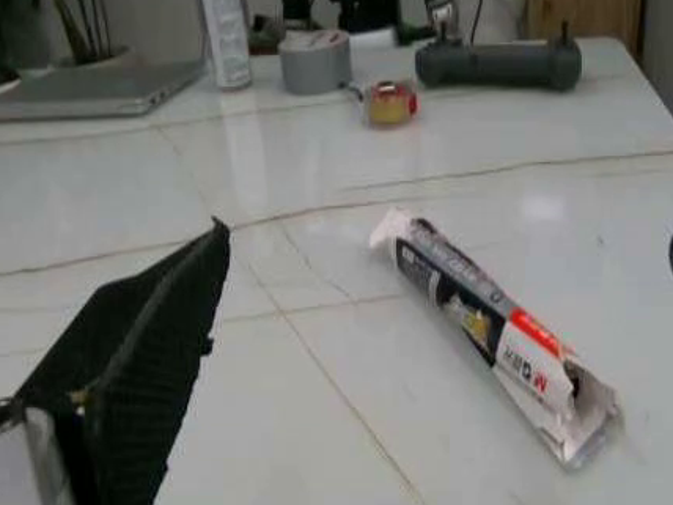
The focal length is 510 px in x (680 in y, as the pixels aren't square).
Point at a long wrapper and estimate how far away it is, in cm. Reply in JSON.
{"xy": [568, 405], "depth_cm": 24.5}
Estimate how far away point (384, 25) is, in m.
0.98
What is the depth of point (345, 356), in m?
0.32
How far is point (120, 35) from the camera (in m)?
2.71
